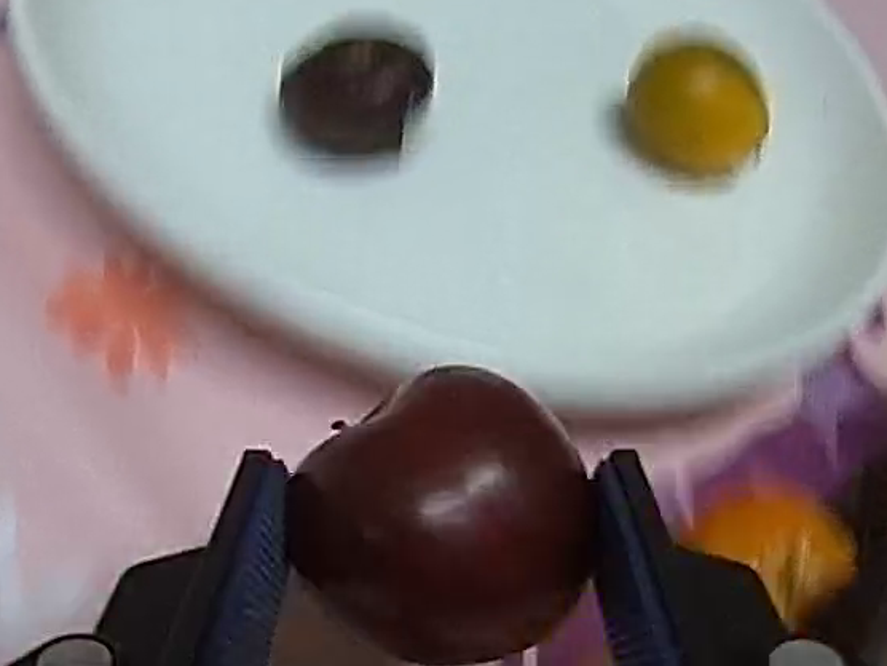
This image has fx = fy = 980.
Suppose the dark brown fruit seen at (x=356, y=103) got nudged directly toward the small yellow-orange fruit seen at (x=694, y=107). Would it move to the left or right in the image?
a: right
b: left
a
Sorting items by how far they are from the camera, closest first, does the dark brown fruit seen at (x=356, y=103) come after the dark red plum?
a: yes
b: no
a
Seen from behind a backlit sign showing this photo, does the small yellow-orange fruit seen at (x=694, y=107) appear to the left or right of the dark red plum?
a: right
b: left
b
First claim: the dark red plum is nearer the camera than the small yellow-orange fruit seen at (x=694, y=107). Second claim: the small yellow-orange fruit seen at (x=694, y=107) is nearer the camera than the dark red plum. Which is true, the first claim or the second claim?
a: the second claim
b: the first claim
b
